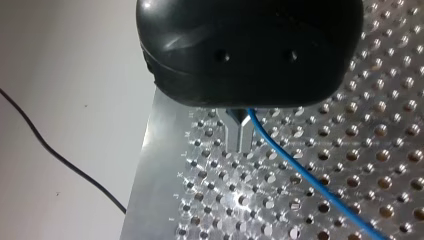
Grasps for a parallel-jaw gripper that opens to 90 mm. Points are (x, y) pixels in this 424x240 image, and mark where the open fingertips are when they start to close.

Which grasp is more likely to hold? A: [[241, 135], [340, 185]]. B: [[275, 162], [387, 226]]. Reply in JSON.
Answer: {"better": "A", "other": "slips"}

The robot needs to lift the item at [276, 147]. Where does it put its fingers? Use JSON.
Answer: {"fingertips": [[254, 136], [324, 181]]}

